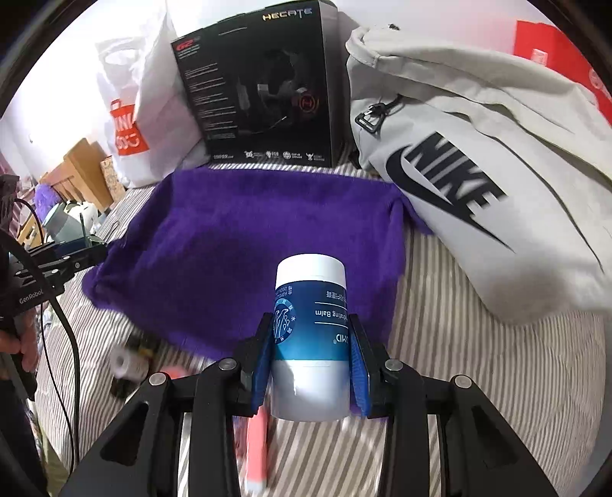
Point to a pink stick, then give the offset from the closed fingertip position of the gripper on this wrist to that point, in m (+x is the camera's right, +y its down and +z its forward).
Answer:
(256, 450), offset (-0.041, 0.104, -0.002)

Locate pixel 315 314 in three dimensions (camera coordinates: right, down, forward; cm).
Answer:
(0.2, 2.2, 9.3)

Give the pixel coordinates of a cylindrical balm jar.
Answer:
(311, 337)

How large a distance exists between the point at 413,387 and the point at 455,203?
0.506ft

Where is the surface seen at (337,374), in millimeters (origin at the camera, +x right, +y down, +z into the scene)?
(11, 45, 85)

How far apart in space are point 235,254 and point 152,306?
11.2cm

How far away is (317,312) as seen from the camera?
94mm

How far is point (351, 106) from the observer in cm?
24.1

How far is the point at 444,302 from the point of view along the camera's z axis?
0.619 feet

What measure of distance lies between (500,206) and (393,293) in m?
0.105

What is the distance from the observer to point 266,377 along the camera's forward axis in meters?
0.084

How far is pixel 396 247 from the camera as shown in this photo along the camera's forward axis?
0.613ft

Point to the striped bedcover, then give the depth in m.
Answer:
(477, 363), 0.152 m

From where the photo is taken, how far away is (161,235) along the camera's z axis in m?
0.268

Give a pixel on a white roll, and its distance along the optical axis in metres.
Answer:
(126, 364), 0.144 metres

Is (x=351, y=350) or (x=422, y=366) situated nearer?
(x=351, y=350)

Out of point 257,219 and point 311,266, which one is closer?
point 311,266

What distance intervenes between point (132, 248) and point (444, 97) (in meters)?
0.398

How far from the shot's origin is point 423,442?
41mm

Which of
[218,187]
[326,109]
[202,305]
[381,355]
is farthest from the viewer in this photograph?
[218,187]

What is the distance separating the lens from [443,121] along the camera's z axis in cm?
15.3
